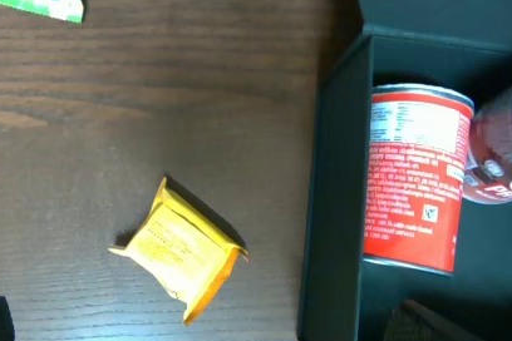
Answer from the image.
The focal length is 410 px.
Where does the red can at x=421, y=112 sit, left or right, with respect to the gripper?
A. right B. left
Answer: A. right
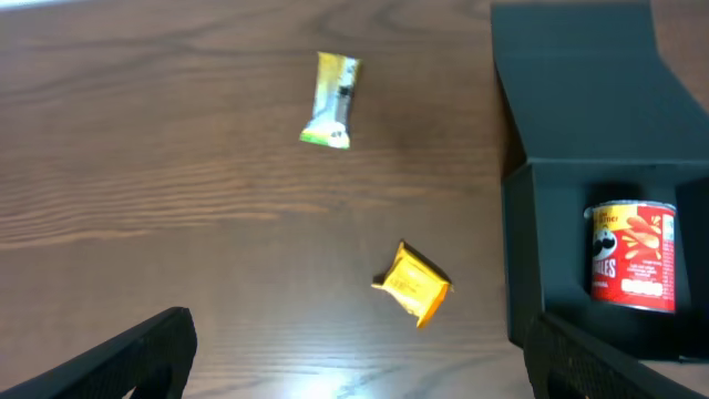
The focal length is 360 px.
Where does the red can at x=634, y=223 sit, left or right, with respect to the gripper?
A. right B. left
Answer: A. right
